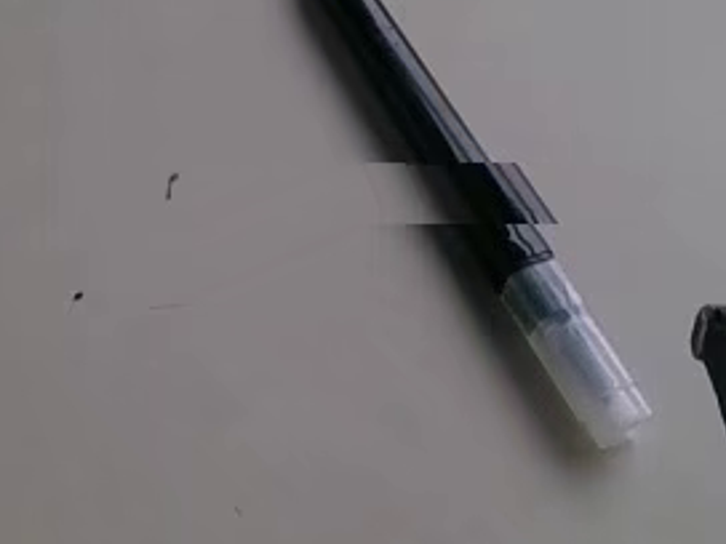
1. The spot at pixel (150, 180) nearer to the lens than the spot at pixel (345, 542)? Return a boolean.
false
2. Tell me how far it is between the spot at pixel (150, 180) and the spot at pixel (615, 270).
9.4 centimetres
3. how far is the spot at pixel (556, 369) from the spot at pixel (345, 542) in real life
5.0 centimetres
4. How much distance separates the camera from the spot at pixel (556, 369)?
19.3 centimetres
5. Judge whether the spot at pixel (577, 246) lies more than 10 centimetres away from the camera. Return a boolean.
true
